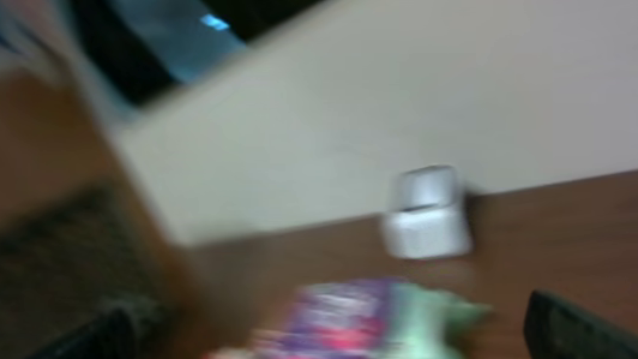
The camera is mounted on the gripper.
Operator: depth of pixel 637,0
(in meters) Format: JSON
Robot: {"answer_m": 0.439}
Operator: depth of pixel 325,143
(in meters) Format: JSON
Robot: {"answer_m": 0.720}
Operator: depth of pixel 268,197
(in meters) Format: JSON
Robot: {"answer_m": 0.852}
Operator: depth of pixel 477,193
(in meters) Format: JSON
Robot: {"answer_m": 0.621}
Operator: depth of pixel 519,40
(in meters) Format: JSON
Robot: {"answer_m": 0.507}
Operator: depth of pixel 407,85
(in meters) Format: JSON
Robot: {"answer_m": 0.602}
